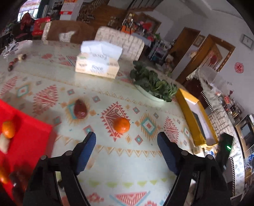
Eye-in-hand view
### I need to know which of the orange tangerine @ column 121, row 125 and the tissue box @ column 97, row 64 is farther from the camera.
tissue box

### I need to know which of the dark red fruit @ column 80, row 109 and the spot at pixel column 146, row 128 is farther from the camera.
spot at pixel column 146, row 128

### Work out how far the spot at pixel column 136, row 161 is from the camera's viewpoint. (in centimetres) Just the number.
18.0

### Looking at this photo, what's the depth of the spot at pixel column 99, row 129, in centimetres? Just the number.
19.5

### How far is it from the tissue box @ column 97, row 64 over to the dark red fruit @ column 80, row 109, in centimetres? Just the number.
16.3

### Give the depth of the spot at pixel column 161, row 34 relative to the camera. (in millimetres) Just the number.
3489

